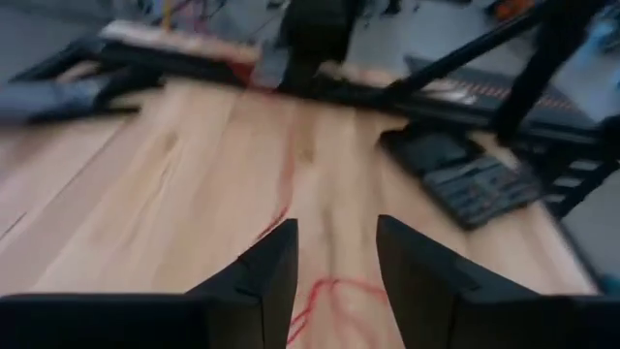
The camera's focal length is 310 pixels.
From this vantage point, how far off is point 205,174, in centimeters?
37.8 cm

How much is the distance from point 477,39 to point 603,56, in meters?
4.828 m

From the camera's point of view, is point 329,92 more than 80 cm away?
No

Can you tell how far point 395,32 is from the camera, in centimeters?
335.5 cm

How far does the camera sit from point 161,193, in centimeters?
34.6 cm

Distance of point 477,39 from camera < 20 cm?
No

